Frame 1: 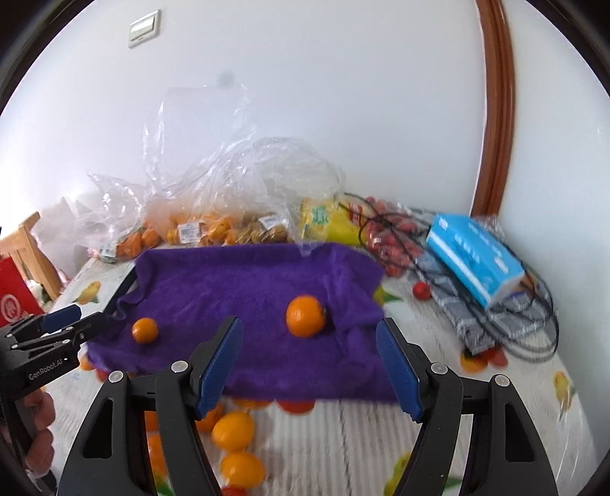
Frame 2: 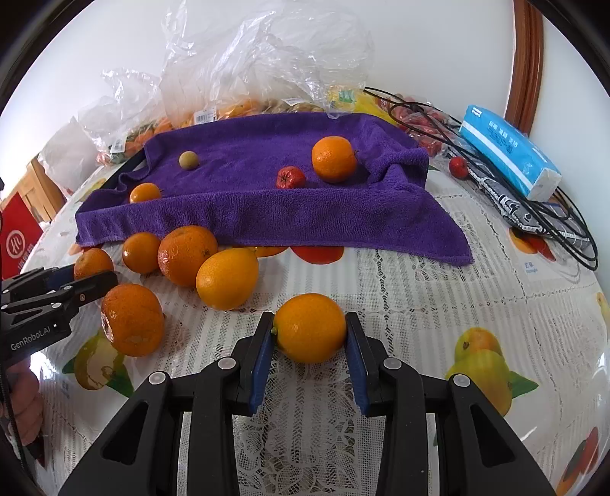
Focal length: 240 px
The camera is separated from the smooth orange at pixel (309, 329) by 0.097 m.
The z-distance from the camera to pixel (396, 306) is 0.131 m.
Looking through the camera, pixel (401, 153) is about 0.166 m away.
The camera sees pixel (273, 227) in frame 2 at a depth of 0.156 m.
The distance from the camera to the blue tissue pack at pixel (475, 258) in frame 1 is 0.262 m.
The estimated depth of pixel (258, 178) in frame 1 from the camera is 0.311 m.
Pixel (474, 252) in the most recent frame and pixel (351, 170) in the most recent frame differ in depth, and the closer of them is pixel (474, 252) in the most recent frame.
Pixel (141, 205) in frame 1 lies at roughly 0.286 m from the camera.
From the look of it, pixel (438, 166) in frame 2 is 0.247 m from the camera.
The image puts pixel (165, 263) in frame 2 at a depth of 0.126 m.
